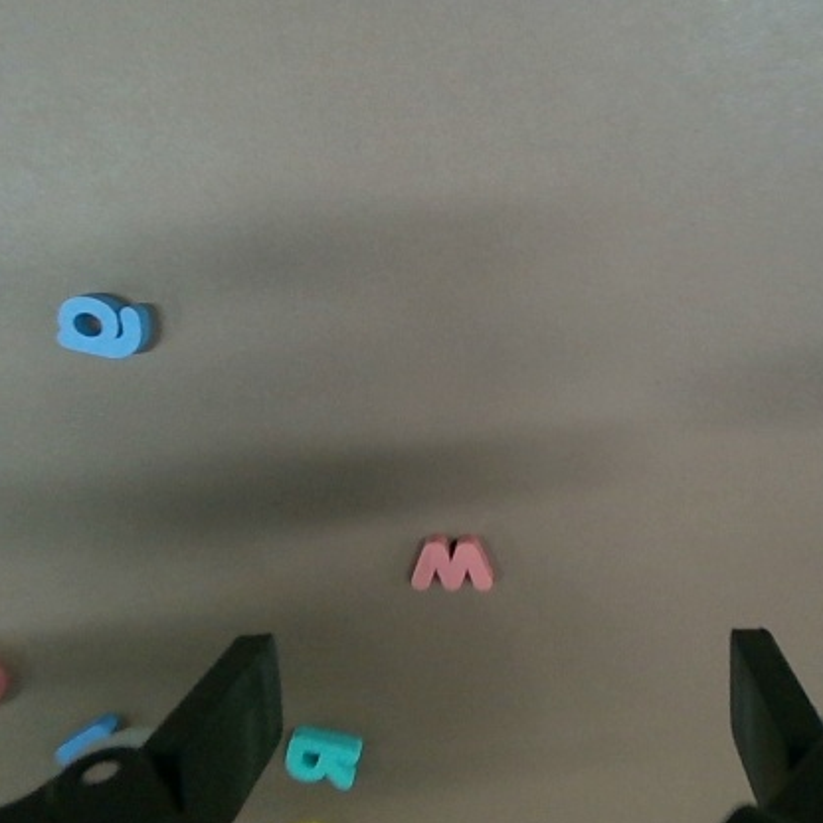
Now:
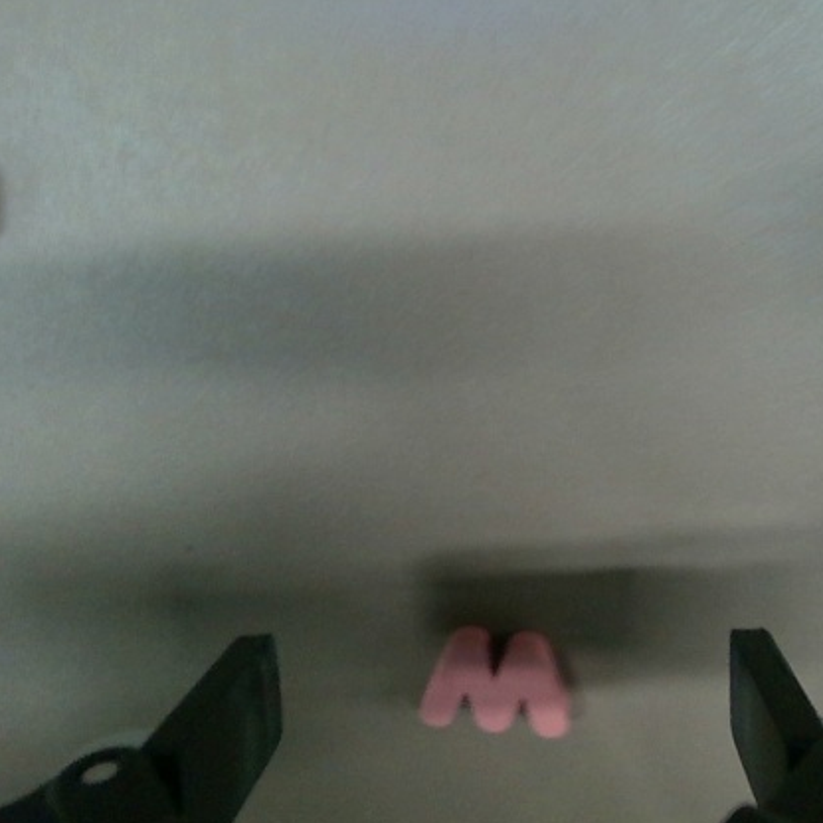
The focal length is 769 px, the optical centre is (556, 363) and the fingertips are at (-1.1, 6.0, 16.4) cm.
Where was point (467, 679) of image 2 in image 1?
[436, 562]
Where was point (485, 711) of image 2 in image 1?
[448, 580]
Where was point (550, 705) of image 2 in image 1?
[482, 572]
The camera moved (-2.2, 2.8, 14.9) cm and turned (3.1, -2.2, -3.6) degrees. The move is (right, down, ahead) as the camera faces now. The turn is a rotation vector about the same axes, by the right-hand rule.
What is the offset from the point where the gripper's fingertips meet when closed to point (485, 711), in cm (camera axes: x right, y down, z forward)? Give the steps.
Same point in image 1: (448, 580)
Lens distortion: small
Without the rotation = (448, 580) rotated by (-3.1, 2.2, 3.6) degrees = (462, 618)
Disparity in y = 618 - 711 = -93 px
Pixels from centre = 618 - 363 = 255 px
Depth = (focal length × move down - pixels from centre × move ahead) / disparity = (769 × 2.8 - 255 × 14.9) / (-93) = (2153.2 - 3799.5) / (-93) = -1646.3 / (-93) = 17.7 cm
Right of the camera = (x - centre x) × depth / focal length = (485 - 556) × 17.7 / 769 = -1.6 cm
Down from the camera = (y - centre y) × depth / focal length = (711 - 363) × 17.7 / 769 = 8.0 cm
From the fingertips = (right, down, depth) - fingertips = (-1.6, 8.0, 17.7) - (-1.1, 6.0, 16.4) = (-0.5, 2.0, 1.3) cm
Between the fingers? no
